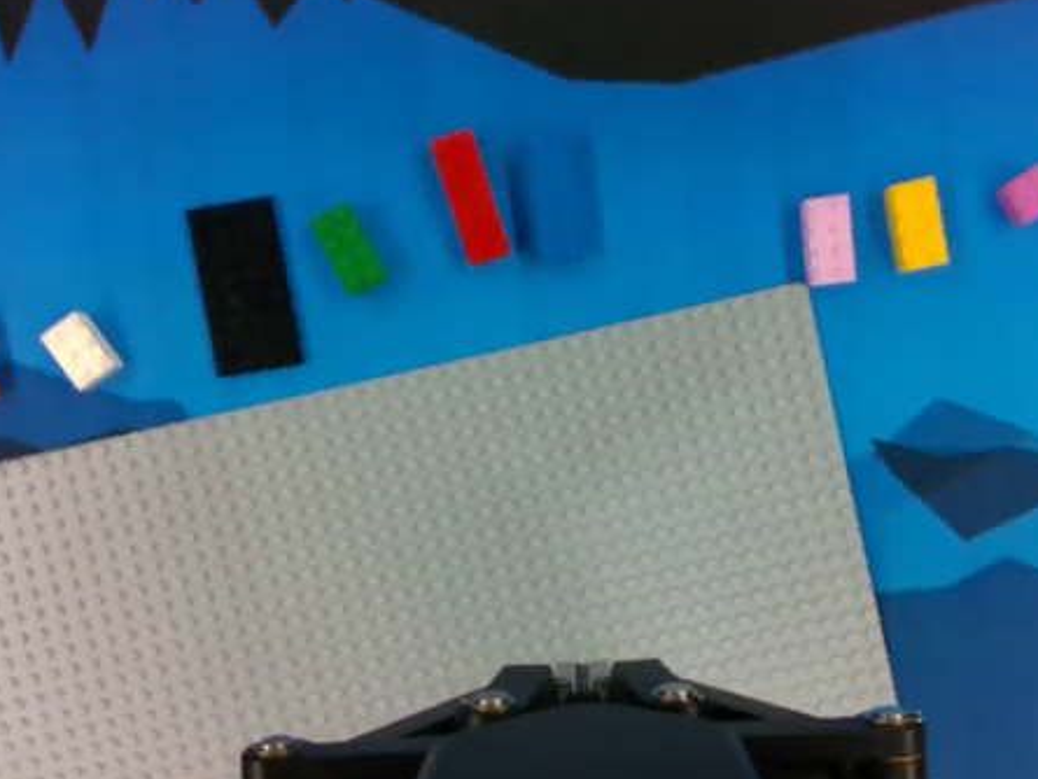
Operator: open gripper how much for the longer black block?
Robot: Approx. 3.4 cm.
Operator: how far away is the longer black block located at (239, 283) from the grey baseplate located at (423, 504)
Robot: Approx. 11.0 cm.
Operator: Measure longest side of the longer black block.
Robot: Approx. 6.4 cm.
